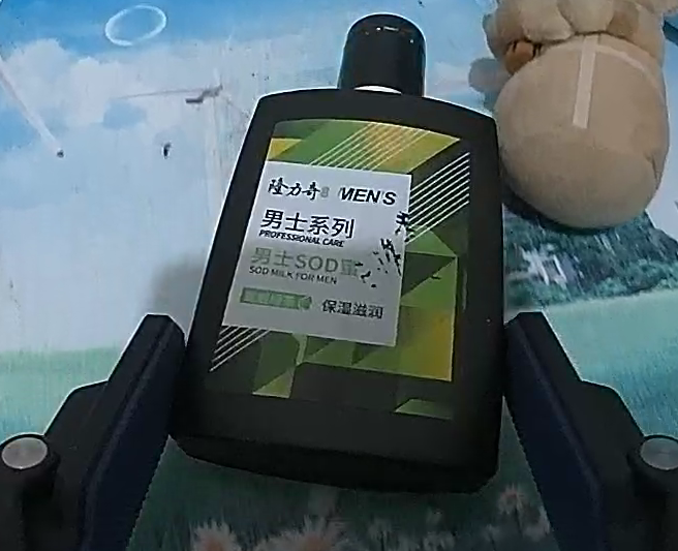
How far does the camera sit from the tan plush toy @ x=583, y=84? [inches] Round it.
5
If you measured from the camera, would the spot at x=448, y=396 or the spot at x=541, y=67 be closer?
spot at x=448, y=396
Point to the black lotion bottle.
x=351, y=274
